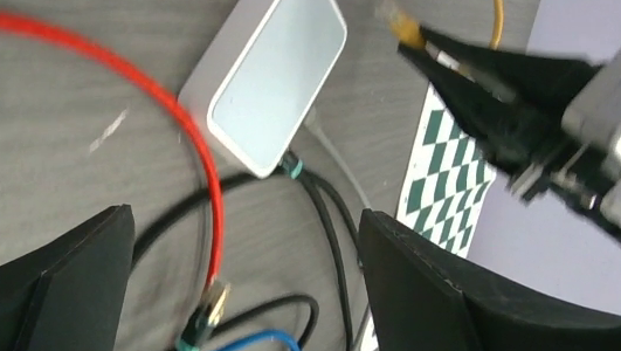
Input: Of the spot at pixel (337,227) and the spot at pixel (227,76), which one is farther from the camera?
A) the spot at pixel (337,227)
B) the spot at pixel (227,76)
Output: A
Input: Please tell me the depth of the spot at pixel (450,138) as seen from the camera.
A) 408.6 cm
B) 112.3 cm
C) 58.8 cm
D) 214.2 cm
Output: C
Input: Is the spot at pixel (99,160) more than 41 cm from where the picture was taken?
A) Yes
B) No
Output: B
